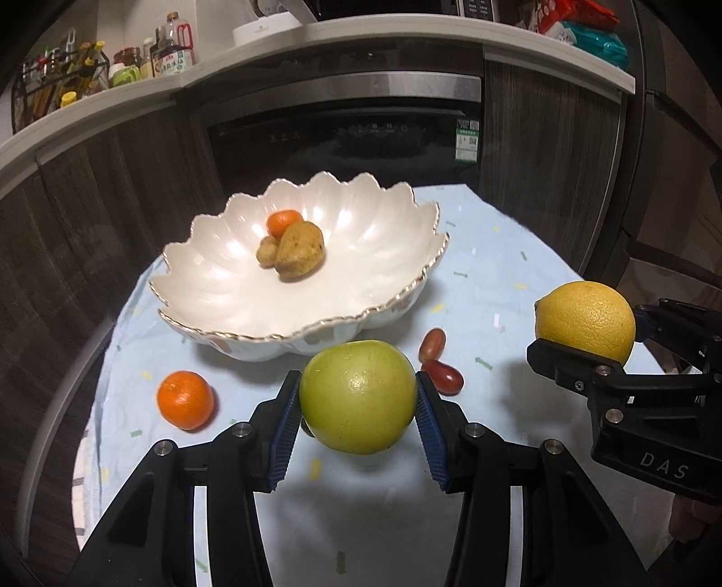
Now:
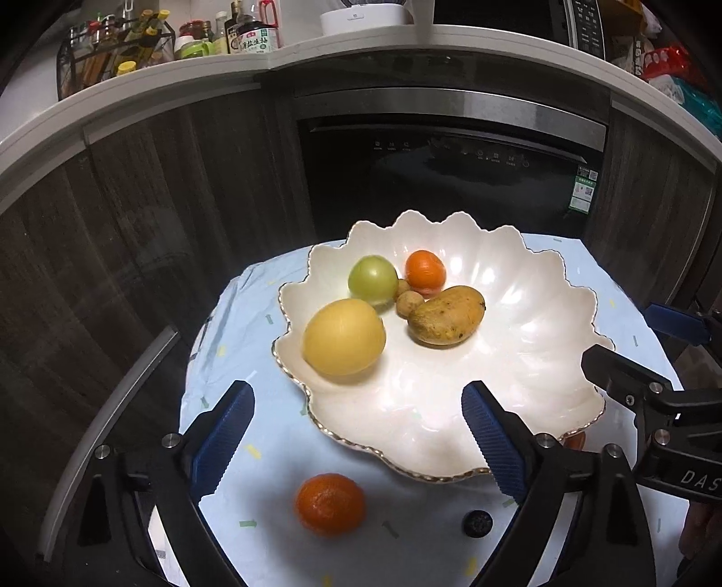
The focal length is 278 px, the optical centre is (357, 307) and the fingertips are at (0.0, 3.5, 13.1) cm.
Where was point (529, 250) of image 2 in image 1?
[383, 189]
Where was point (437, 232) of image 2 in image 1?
[303, 193]
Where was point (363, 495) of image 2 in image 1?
[215, 392]
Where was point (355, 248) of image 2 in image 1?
[231, 216]
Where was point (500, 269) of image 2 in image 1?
[361, 213]
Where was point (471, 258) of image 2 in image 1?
[334, 208]
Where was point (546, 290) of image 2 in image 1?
[399, 219]
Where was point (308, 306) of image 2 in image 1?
[189, 260]
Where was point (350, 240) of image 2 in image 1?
[228, 210]
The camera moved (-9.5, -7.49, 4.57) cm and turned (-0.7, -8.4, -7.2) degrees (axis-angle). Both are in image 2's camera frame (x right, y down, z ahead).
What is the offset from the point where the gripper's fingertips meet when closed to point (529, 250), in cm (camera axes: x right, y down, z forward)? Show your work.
Same point in image 1: (383, 189)
Lens distortion: too large to triangulate
Depth: about 25.7 cm
Right of the camera: about 18.8 cm
Down from the camera: about -6.2 cm
Offset = (right, down, depth) - fingertips = (18.8, -6.2, 25.7) - (0.0, 3.5, 13.1) = (18.8, -9.7, 12.6) cm
Is that point where the fingertips would close? no
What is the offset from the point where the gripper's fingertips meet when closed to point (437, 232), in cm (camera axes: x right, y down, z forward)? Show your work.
Same point in image 1: (303, 193)
Lens distortion: too large to triangulate
Depth: about 30.4 cm
Right of the camera: about 9.2 cm
Down from the camera: about -8.7 cm
Offset = (right, down, depth) - fingertips = (9.2, -8.7, 30.4) - (0.0, 3.5, 13.1) = (9.2, -12.2, 17.3) cm
Is that point where the fingertips would close? no
